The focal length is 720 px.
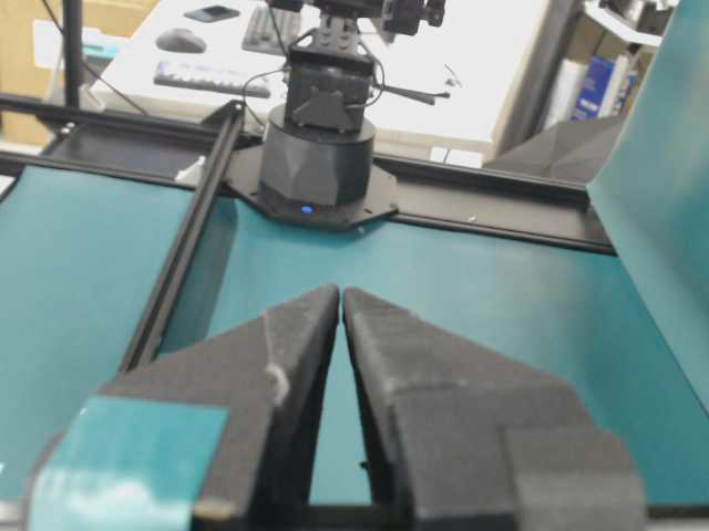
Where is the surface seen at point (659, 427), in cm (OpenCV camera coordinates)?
(25.4, 12.4, 58.9)

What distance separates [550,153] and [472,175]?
448 millimetres

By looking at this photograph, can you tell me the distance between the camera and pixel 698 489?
537mm

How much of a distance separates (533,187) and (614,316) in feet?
0.889

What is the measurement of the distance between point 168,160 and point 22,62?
1334 millimetres

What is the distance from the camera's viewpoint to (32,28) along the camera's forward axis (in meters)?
1.900

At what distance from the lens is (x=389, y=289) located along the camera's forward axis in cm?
70.1

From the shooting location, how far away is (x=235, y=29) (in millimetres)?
1448

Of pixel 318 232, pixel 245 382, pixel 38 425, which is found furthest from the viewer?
pixel 318 232

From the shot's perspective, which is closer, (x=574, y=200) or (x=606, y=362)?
(x=606, y=362)

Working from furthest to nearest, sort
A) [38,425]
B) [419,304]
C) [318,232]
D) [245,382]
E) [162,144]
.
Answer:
[162,144] → [318,232] → [419,304] → [38,425] → [245,382]

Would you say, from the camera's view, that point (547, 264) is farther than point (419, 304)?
Yes

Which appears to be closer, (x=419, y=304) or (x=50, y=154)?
(x=419, y=304)

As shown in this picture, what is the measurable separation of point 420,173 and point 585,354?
366mm

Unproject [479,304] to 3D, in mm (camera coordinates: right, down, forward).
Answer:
(126, 28, 703)

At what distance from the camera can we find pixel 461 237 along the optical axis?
32.12 inches

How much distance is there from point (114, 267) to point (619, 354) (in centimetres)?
47.2

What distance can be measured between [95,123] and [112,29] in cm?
101.0

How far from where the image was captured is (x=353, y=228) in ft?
2.537

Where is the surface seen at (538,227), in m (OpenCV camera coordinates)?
(0.229, -0.059, 0.872)

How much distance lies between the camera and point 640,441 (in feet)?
1.875

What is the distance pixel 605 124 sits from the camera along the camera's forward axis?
53.49 inches

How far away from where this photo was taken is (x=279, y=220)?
750mm
